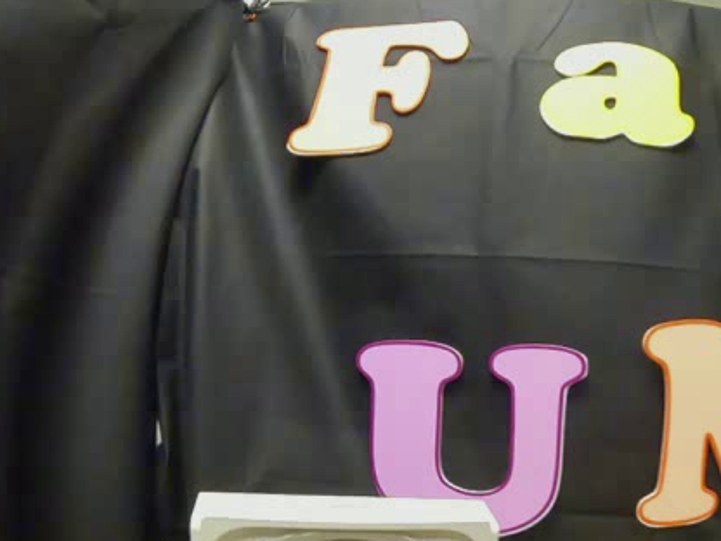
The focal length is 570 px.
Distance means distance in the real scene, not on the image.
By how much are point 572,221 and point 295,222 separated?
1.363 feet

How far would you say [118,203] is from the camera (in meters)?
0.726

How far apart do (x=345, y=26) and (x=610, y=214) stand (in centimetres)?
64.3

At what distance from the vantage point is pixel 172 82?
32.87 inches

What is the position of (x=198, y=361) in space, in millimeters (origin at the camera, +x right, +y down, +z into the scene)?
(-238, 140, 769)

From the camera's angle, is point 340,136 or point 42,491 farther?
point 340,136

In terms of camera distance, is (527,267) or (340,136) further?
(340,136)

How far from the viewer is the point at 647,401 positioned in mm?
630

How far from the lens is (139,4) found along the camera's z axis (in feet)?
2.272

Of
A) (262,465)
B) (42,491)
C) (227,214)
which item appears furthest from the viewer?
(227,214)

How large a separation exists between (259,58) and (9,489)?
0.895m

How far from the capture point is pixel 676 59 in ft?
2.567

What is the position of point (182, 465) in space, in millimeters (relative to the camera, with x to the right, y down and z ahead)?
(-269, 304, 729)

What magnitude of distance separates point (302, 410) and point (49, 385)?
362 millimetres

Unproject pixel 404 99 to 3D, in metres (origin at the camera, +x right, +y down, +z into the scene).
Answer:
(0.062, -0.324, 0.884)

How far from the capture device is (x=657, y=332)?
0.647 metres

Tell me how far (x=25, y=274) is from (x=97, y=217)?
6.45 inches

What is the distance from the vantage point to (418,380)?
0.744 m

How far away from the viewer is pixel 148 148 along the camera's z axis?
78.3cm

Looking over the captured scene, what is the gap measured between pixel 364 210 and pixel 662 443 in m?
0.569

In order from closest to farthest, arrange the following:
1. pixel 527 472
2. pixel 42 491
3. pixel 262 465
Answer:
pixel 42 491 → pixel 527 472 → pixel 262 465

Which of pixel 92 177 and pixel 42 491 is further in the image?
pixel 92 177

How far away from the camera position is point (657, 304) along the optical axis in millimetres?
661
